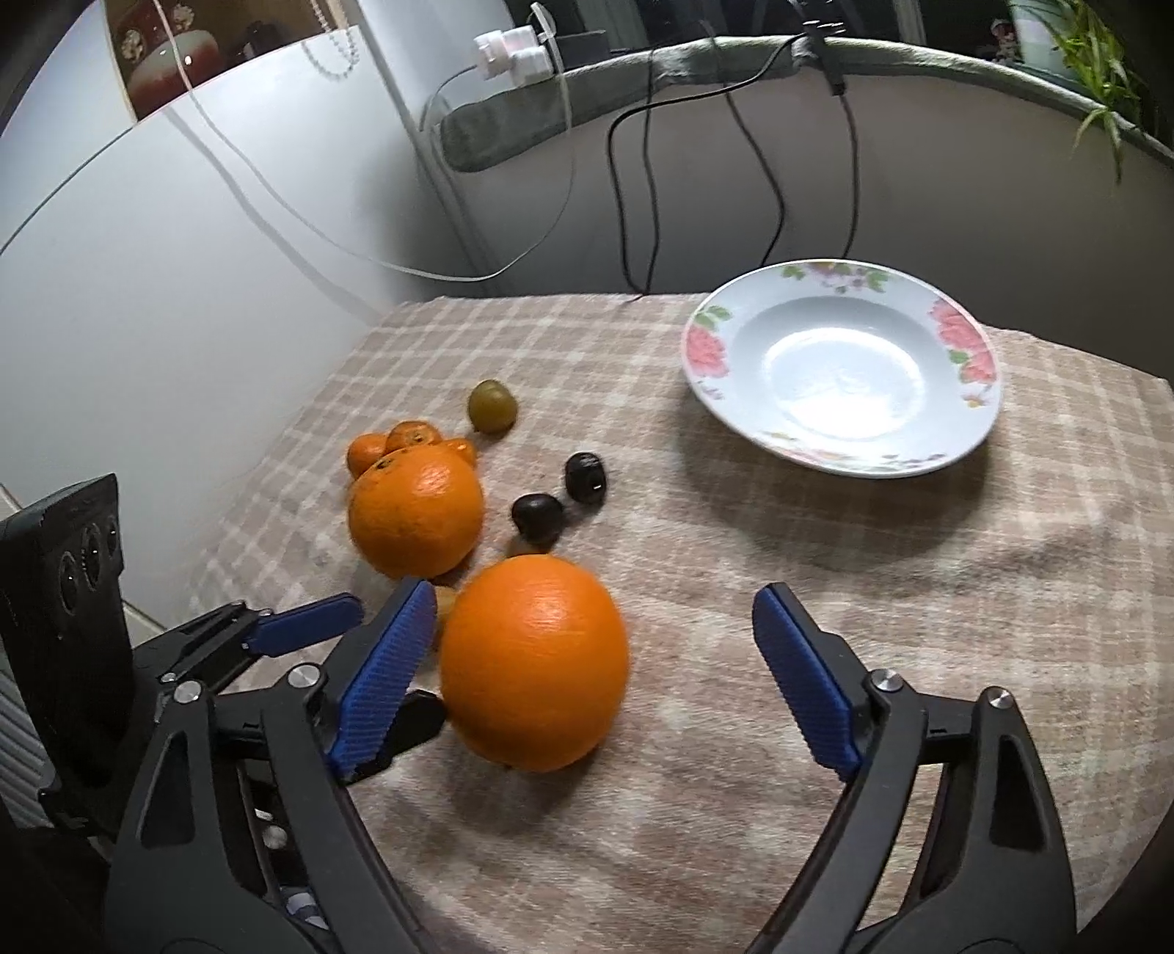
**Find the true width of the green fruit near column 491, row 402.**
3.1 cm

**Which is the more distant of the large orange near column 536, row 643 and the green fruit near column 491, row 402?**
the green fruit

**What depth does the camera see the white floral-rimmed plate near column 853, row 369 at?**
22.0 cm

